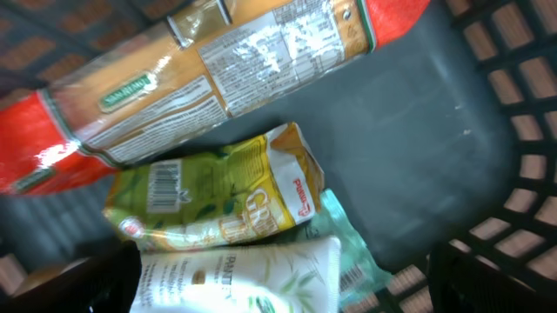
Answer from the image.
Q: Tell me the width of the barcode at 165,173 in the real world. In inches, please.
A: Around 0.7in
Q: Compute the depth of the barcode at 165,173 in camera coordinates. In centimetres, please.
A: Around 18.3cm
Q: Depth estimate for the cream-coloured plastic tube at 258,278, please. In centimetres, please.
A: Around 16.1cm
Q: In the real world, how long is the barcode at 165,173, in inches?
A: Around 1.3in
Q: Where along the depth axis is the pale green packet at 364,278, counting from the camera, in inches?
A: Around 8.0in
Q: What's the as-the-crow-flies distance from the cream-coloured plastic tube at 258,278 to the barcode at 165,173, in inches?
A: Around 3.5in
